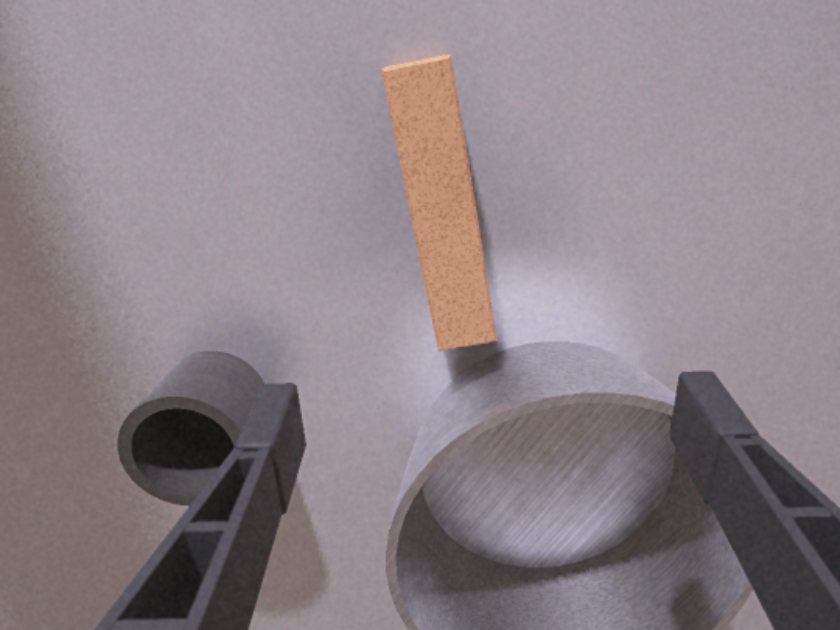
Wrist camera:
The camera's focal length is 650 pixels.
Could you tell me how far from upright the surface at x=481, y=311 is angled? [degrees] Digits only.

89

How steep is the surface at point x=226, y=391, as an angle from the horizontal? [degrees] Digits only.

88

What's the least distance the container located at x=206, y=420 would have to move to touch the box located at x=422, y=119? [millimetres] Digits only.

63

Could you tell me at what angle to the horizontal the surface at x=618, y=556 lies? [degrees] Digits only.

78

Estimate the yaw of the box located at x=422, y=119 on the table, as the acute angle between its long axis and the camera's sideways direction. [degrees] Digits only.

79

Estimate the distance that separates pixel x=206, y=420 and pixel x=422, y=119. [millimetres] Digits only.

131

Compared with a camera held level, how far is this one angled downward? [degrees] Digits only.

68

